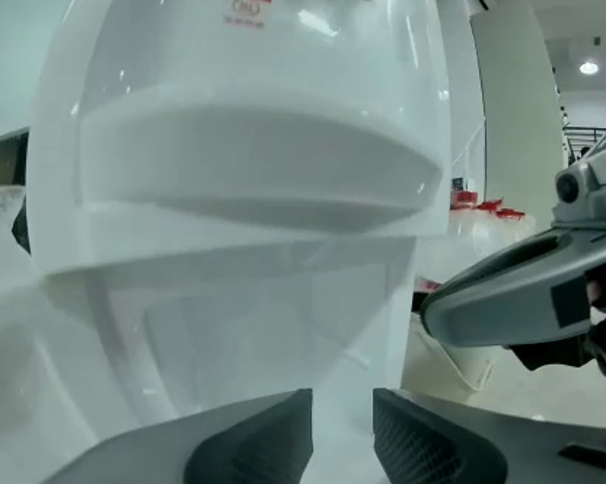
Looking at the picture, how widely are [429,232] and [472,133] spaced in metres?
1.290

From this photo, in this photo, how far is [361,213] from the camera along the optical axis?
0.133 meters

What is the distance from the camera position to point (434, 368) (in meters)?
0.342

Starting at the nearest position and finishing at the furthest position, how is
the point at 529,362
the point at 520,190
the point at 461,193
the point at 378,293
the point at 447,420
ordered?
the point at 447,420 → the point at 529,362 → the point at 378,293 → the point at 461,193 → the point at 520,190

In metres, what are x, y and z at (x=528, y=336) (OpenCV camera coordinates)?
(0.086, 0.033, 0.053)

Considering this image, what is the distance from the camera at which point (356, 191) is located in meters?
0.128

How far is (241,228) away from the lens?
10.1 centimetres

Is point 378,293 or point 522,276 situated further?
point 378,293

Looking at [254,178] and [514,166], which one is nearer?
[254,178]

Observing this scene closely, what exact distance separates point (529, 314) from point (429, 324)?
47mm

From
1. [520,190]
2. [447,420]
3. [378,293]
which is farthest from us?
[520,190]

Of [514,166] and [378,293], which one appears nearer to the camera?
[378,293]

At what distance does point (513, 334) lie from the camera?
58 millimetres

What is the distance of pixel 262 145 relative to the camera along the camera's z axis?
100 mm

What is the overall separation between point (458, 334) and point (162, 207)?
13.9cm

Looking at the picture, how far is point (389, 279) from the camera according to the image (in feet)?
0.738

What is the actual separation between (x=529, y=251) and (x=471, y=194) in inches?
23.34

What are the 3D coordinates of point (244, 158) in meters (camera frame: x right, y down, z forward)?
(-0.026, -0.037, 0.097)

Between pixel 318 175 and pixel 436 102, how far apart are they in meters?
0.168

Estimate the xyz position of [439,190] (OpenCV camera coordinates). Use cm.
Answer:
(12.0, -5.1, 17.6)

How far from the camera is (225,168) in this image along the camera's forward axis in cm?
9.4

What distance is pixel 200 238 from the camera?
93mm

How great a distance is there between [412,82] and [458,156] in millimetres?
1184
